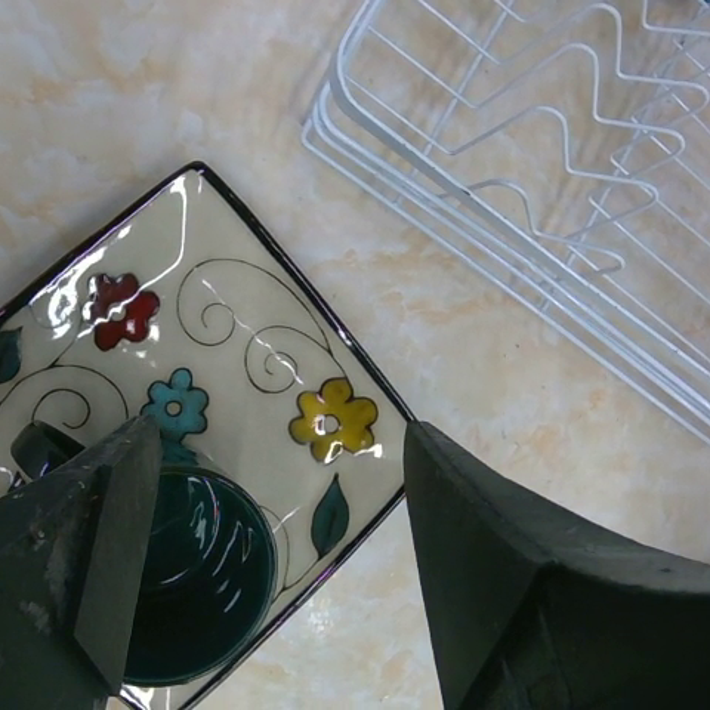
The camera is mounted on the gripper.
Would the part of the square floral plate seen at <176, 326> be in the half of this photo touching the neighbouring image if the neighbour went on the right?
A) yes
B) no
B
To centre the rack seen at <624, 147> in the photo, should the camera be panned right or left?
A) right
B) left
A
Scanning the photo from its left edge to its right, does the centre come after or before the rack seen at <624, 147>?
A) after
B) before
B
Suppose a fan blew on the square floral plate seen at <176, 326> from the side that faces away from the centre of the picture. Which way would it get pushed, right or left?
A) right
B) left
A
